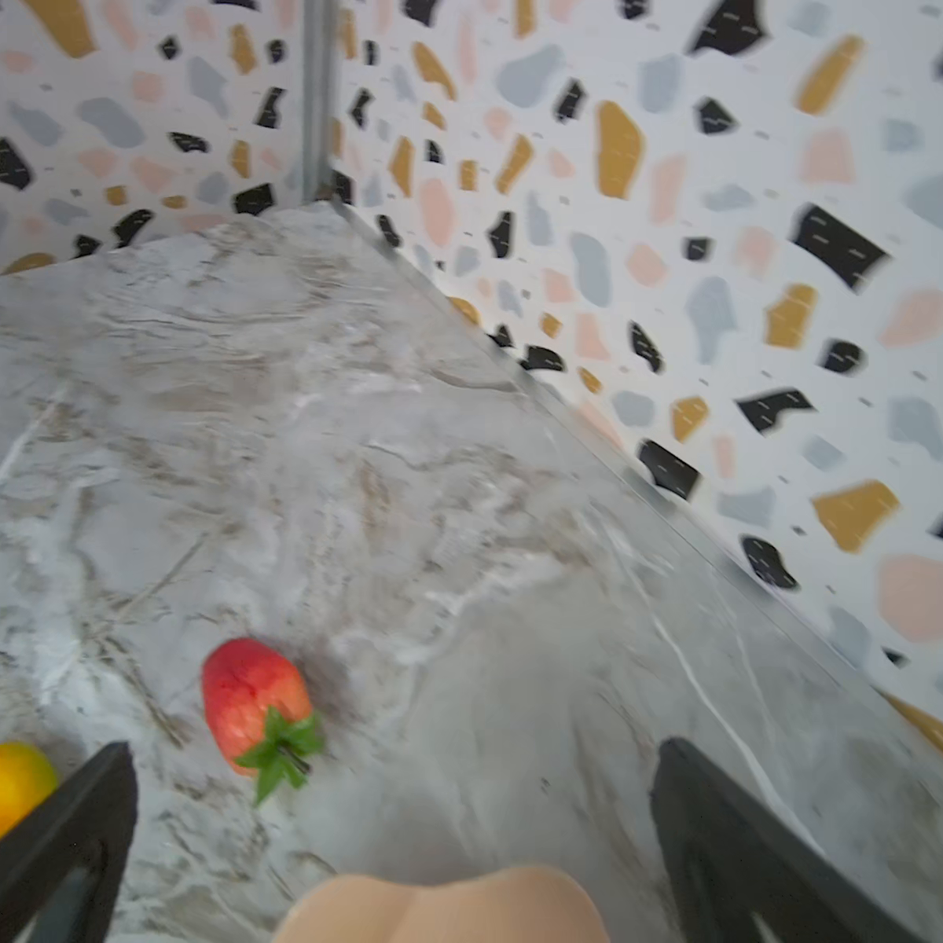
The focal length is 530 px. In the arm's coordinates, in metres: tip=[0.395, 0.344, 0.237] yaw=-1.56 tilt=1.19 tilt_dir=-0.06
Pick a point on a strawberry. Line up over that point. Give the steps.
Strawberry: at (260, 715)
Spot straight below the gripper: (332, 870)
Offset right in the picture ≈ -0.036 m
Offset up in the picture ≈ 0.059 m
Picture right, in the arm's axes = (cos(yaw), sin(yaw)) = (cos(-1.56), sin(-1.56)) = (0.011, -1.000)
Picture up, in the arm's axes = (-sin(yaw), cos(yaw)) = (1.000, 0.011)
Move = offset right × picture right + offset up × picture up = -0.036 × (0.011, -1.000) + 0.059 × (1.000, 0.011) = (0.059, 0.037) m
New position = tip + move = (0.395, 0.344) + (0.059, 0.037) = (0.454, 0.381) m
Length of the move = √(0.059² + 0.037²) = 0.070 m
Lined up to begin with (within 0.02 m)? 0.070 ≥ 0.02, so no
